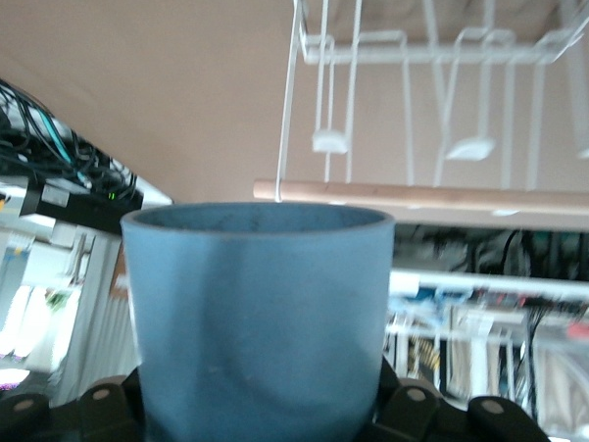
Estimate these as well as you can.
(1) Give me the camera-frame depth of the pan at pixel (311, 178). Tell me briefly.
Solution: I can't spot any pan.
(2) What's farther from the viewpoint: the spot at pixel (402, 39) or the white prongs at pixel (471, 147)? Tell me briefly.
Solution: That would be the spot at pixel (402, 39).
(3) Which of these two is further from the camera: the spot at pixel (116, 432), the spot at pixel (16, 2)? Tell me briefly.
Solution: The spot at pixel (16, 2) is the farther one.
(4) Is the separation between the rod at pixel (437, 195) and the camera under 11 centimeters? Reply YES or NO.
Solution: NO
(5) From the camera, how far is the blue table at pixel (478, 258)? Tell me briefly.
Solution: No blue table in view, so I can't say.
